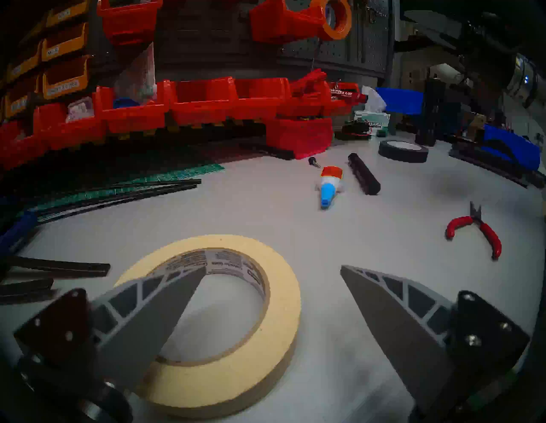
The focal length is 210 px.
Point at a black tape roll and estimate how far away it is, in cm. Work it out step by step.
Position in the image: (395, 150)
Edge pixels: (379, 147), (427, 155)
Size in pixels = sqrt((427 - 379)^2 + (155 - 147)^2) = 49 px
True size: about 10.8 cm
Depth = focal length * true size / size in pixels = 210 * 10.8 / 49 = 46.3 cm
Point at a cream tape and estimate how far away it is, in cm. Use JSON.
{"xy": [220, 385], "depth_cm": 7.3}
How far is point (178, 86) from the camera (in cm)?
40.0
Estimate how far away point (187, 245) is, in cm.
15.0
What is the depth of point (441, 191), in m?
0.292
